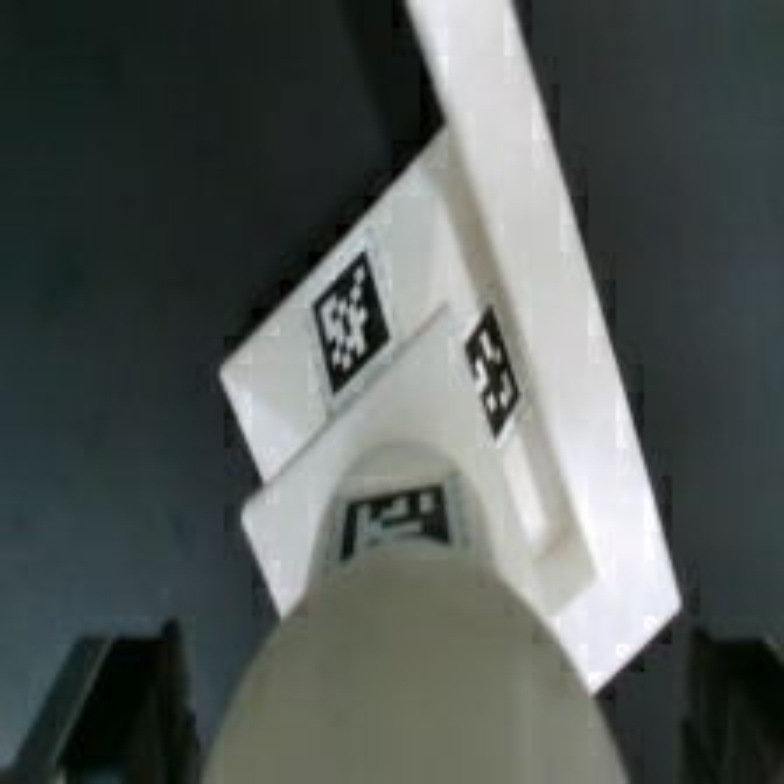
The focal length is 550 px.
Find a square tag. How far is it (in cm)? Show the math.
Pixel: (355, 334)
Endpoints: (314, 331), (390, 318)
Apparent span = √((390 - 314)² + (331 - 318)²) = 77 px
Physical span ≈ 2.4 cm
Distance = focal length × physical span / apparent span = 550 × 2.4 / 77 = 17.1 cm
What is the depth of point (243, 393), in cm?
17.6
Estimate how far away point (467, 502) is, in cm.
11.1
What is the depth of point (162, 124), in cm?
17.5
